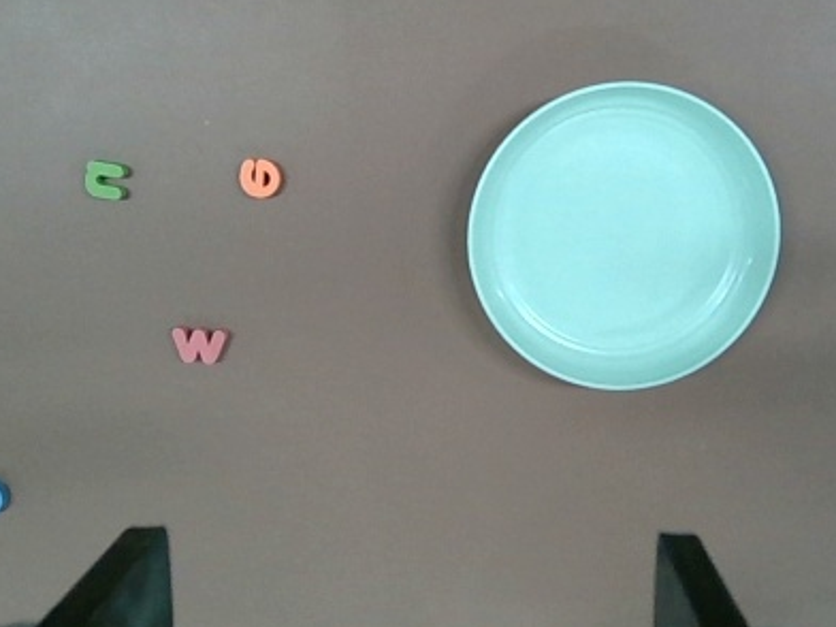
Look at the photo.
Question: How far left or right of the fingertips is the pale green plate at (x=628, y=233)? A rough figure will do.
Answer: Probably 11 cm right.

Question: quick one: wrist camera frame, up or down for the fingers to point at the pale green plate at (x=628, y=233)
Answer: Up from the camera's view.

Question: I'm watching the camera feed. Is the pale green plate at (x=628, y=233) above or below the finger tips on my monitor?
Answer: In the picture, the pale green plate at (x=628, y=233) is above the finger tips.

